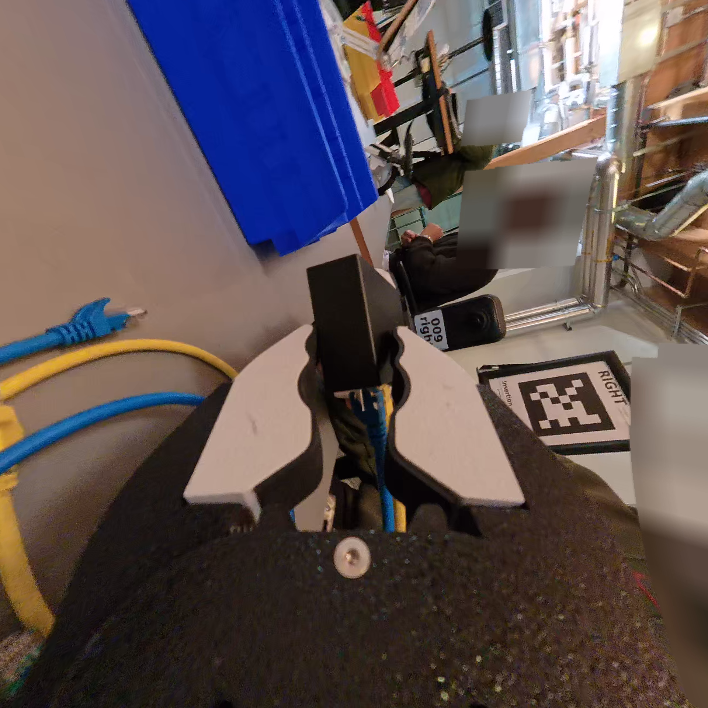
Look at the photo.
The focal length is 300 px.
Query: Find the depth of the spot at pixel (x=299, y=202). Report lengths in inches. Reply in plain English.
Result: The photo places the spot at pixel (x=299, y=202) at a depth of 9.5 inches.
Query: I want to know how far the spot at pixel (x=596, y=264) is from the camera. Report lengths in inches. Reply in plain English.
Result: The camera's distance to the spot at pixel (x=596, y=264) comes out to 131.2 inches.
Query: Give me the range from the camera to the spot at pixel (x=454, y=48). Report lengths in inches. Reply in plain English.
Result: Looking through the camera, the spot at pixel (x=454, y=48) is about 183.5 inches away.
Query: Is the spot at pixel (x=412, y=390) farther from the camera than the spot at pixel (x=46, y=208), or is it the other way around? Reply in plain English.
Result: For the spot at pixel (x=412, y=390) versus the spot at pixel (x=46, y=208), the deeper object is the spot at pixel (x=46, y=208).
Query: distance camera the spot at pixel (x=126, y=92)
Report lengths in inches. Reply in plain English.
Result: From where the picture was taken, the spot at pixel (x=126, y=92) is about 7.5 inches away.
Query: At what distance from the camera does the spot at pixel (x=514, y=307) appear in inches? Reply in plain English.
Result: The spot at pixel (x=514, y=307) has a depth from the camera of 162.1 inches.
